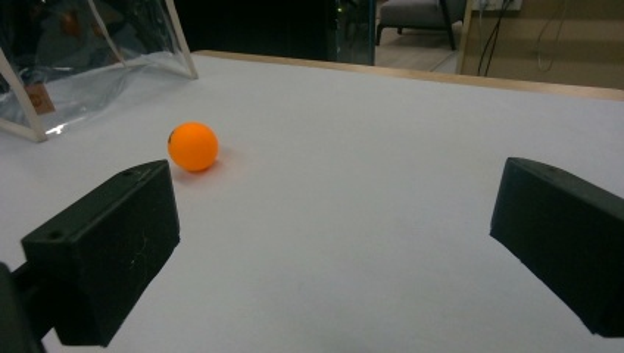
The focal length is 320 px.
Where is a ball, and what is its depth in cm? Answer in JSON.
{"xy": [193, 146], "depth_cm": 25.3}
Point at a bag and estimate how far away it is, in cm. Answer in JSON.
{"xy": [89, 66], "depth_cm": 37.8}
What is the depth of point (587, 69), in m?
1.12
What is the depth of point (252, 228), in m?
0.21
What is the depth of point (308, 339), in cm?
14.5
